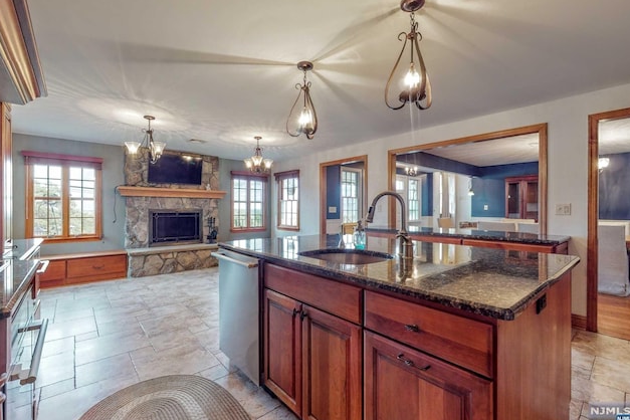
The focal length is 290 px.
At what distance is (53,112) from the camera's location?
3.48 metres

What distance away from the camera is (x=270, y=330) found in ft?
5.80

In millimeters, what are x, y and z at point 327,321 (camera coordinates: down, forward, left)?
(527, 1392, -56)

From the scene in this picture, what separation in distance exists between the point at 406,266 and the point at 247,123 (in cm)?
324

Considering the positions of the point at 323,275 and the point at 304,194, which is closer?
the point at 323,275

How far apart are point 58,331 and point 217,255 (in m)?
2.09

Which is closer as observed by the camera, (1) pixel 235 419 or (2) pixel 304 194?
(1) pixel 235 419

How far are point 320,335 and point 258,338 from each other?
59 centimetres

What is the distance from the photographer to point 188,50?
7.01 feet

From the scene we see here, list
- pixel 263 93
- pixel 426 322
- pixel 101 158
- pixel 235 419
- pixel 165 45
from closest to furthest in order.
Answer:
pixel 426 322
pixel 235 419
pixel 165 45
pixel 263 93
pixel 101 158

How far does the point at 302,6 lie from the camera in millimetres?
1675

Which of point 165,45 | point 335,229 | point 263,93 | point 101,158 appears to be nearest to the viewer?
point 165,45

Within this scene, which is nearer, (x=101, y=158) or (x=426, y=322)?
(x=426, y=322)

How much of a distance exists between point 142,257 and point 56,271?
44.8 inches

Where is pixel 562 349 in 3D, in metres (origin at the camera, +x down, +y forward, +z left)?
(0.65, 1.38, -1.16)

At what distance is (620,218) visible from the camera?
6.20 metres

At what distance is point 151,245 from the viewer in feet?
18.4

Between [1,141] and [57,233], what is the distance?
3592 millimetres

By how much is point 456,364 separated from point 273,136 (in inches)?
165

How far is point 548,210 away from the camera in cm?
315

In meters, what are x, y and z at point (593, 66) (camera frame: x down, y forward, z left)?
(-1.15, 2.37, -2.24)

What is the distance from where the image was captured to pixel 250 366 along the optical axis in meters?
1.93

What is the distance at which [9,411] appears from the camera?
0.95 meters
